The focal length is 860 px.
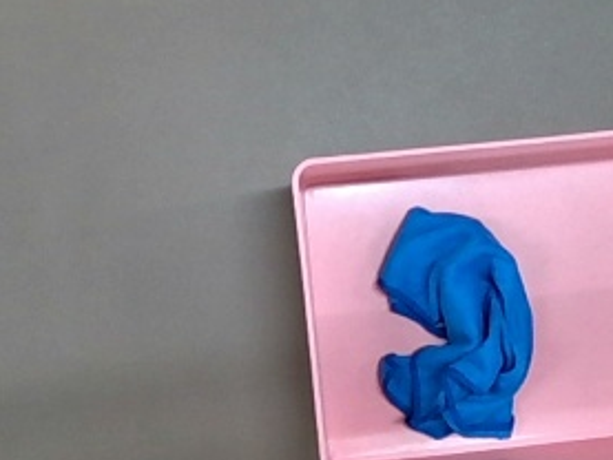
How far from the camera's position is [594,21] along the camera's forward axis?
0.652 meters

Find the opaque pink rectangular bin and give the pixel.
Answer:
(324, 335)

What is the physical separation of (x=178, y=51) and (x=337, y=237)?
0.592 ft

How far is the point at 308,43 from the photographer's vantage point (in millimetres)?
644

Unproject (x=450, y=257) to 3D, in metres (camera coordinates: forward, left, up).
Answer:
(0.619, -0.103, -0.021)

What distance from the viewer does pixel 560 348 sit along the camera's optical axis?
0.655 m

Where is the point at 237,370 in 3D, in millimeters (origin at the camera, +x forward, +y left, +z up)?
(646, 52, -107)

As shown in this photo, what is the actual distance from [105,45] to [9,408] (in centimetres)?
28.2

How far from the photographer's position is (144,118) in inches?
25.19

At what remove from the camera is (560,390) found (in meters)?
0.656

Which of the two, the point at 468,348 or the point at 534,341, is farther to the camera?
the point at 534,341

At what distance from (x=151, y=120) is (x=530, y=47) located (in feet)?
0.935

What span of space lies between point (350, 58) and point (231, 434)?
11.68 inches

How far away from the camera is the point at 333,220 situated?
648mm

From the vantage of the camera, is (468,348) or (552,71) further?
(552,71)

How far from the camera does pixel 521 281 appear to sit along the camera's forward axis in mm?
621

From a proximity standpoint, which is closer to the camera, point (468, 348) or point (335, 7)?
point (468, 348)

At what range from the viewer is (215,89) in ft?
2.105

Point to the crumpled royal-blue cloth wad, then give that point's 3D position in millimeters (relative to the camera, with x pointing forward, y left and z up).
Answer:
(456, 321), at (608, -106, -66)
